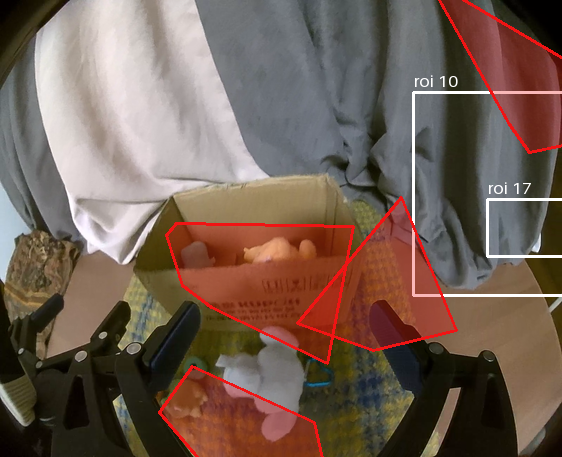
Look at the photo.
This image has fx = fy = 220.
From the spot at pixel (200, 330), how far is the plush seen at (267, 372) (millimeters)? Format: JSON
{"value_mm": 141}

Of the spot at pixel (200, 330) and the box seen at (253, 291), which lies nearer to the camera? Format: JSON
{"value": "box seen at (253, 291)"}

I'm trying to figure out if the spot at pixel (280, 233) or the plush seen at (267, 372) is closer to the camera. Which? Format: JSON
{"value": "plush seen at (267, 372)"}

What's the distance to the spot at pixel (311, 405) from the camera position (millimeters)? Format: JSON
{"value_mm": 206}

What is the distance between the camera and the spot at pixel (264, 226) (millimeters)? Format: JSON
{"value_mm": 332}

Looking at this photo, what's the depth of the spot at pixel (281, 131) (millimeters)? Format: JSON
{"value_mm": 325}

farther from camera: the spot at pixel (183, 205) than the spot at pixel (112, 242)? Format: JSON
{"value": false}

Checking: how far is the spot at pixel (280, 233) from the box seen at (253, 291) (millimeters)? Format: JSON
{"value_mm": 157}

